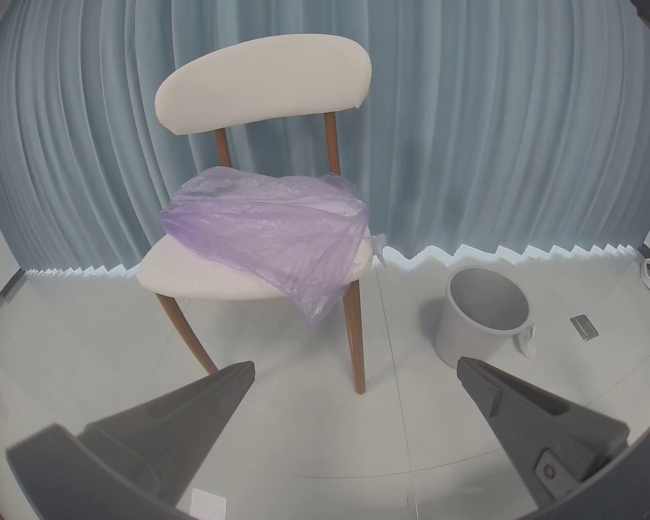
**Question:** For point 173,177 and point 373,55, whose distance to the camera is larger?
**Answer:** point 173,177

**Question:** Camera-to-point 344,451 range in mm? Leave out the unit.
**Answer:** 418

**Question:** Seen from the camera, which is farther off, point 411,76 or point 274,110?
**Answer:** point 411,76

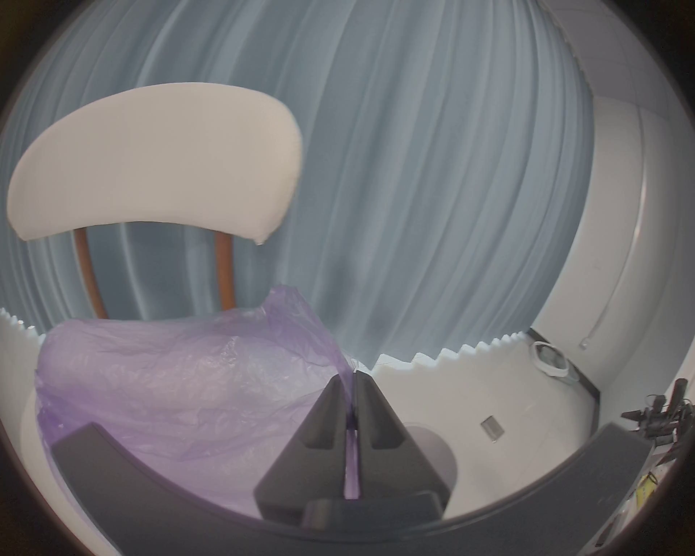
**Question:** For point 192,204 and point 397,235, whose distance to the camera is larger?
**Answer:** point 397,235

**Question:** Camera-to-point 333,151 range in mm? Leave out the unit.
**Answer:** 380

**Question:** Seen from the camera, which is farther off, point 236,230 or point 305,253?
**Answer:** point 305,253

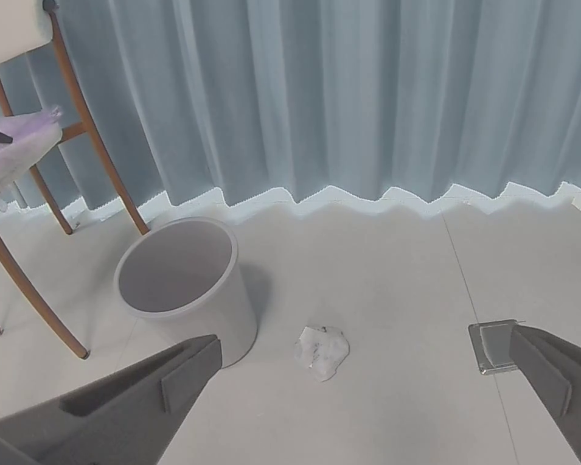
**Question:** For point 279,353 and point 237,458, whose distance to the camera is larger?
**Answer:** point 279,353

**Question:** Camera-to-point 382,165 range in mm? Leave out the unit.
**Answer:** 849

**Question:** Seen from the camera, which is farther off, point 466,306 or point 354,166?
**Answer:** point 354,166

